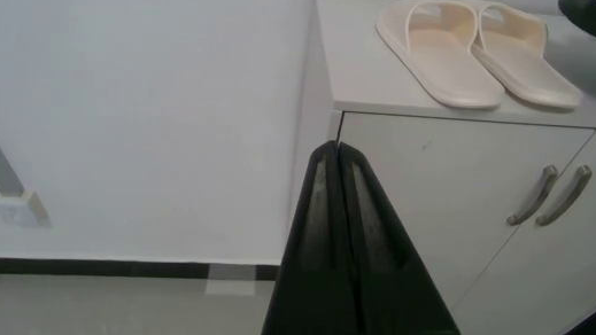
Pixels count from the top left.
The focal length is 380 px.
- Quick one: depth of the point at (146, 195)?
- Around 65.4 cm.
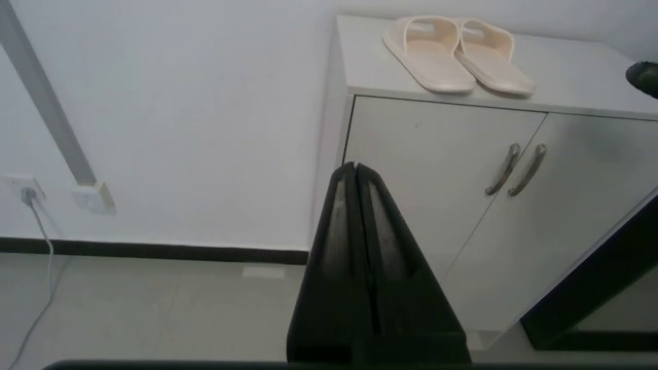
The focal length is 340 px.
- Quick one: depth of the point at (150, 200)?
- Around 72.8 cm.
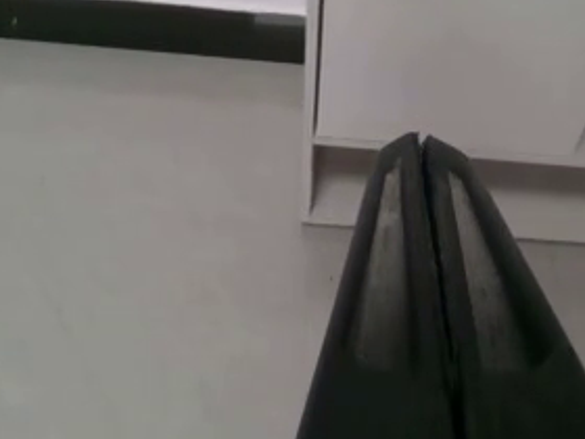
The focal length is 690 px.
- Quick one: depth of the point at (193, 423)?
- Around 52.6 cm.
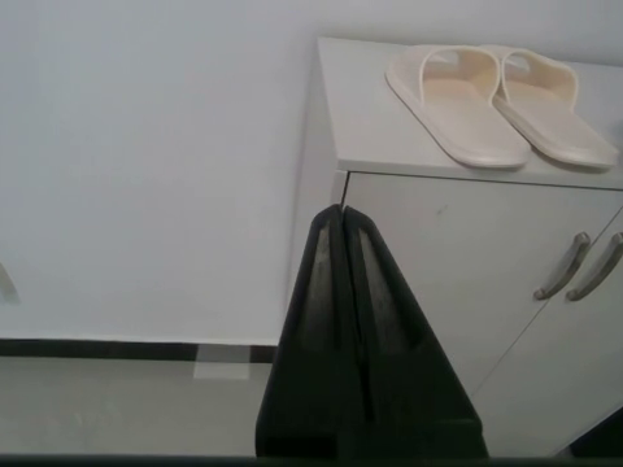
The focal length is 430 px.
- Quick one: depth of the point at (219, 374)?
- Around 81.1 cm.
